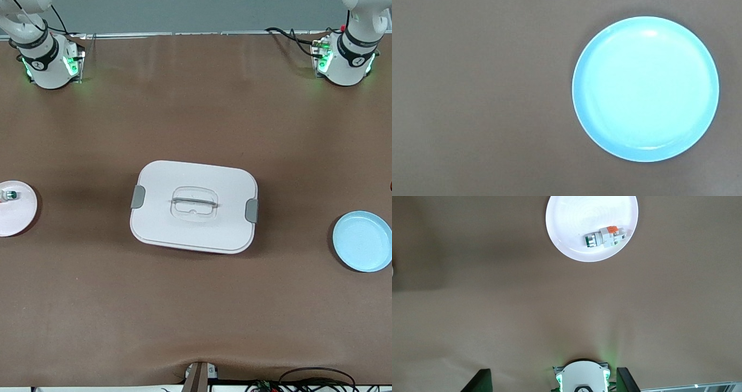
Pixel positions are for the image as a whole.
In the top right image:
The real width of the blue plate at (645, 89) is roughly 18.7 centimetres.
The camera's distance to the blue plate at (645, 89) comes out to 48.1 centimetres.
